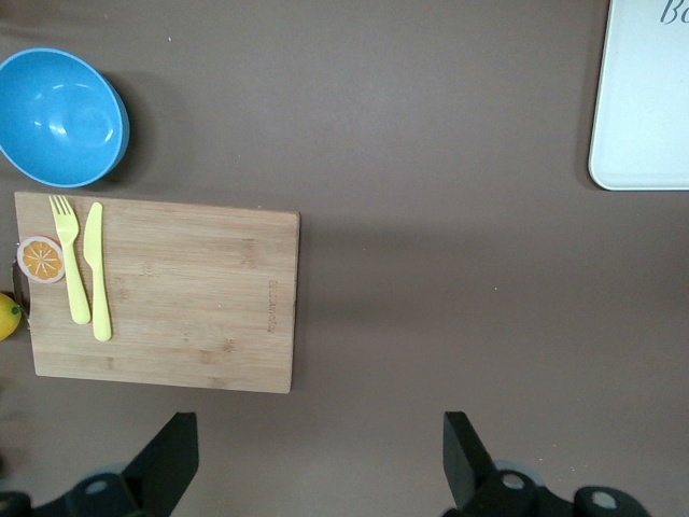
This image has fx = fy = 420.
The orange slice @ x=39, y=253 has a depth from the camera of 489 mm.
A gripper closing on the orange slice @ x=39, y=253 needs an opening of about 54 mm.
